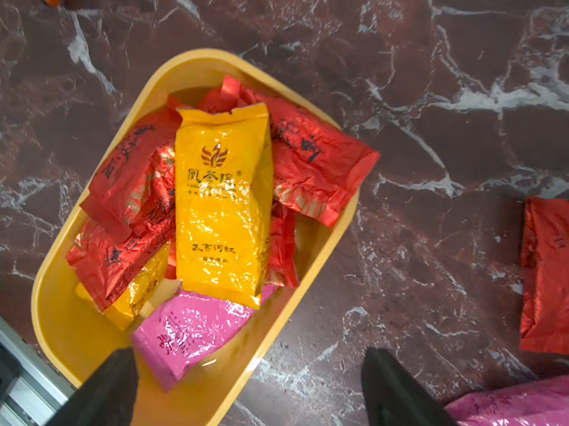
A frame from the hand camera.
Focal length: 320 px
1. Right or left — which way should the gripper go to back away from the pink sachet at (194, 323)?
Right.
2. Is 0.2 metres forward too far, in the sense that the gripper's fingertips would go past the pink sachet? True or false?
True.
